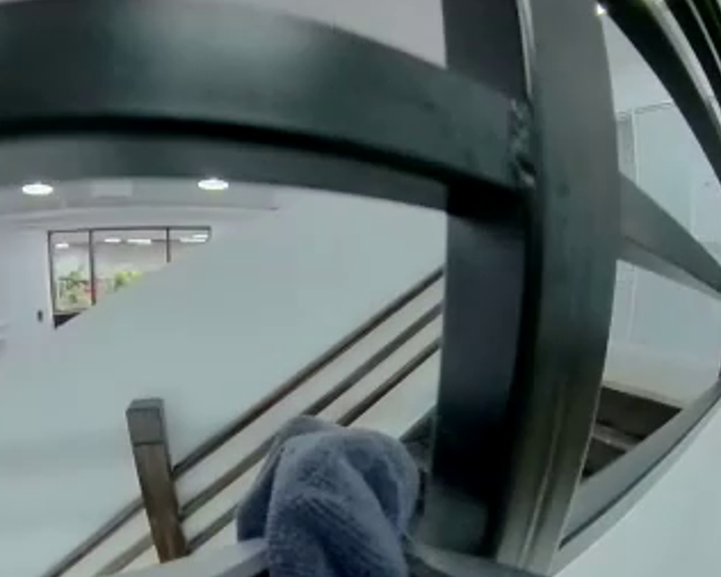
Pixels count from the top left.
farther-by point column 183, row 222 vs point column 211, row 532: 5.23 m
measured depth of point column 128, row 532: 1.09 m
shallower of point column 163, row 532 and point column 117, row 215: Point column 163, row 532
